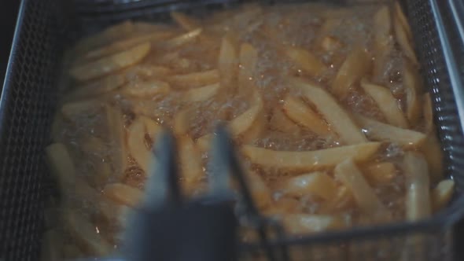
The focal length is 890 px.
- Width of the french fry @ x=309, y=156 please.
- 0.012 m
- Give me a length estimate for the french fry @ x=309, y=156.
- 0.082 m
- Tell me the distance from the viewpoint to the french fry @ x=309, y=156.
- 0.557 m
